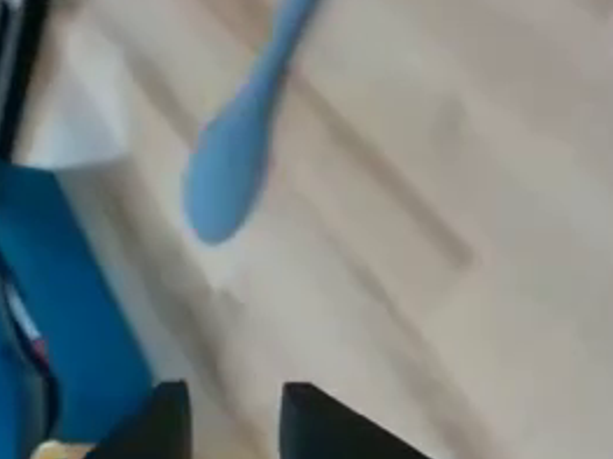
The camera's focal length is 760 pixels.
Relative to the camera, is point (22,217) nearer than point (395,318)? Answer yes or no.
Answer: no
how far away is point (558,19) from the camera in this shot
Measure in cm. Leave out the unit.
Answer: 27.4
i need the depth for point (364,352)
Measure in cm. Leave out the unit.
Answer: 34.2
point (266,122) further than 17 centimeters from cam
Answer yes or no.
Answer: yes
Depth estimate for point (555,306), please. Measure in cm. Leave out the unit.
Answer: 27.4
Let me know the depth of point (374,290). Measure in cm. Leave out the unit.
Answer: 33.7
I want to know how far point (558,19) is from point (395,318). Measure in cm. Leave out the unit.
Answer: 12.8
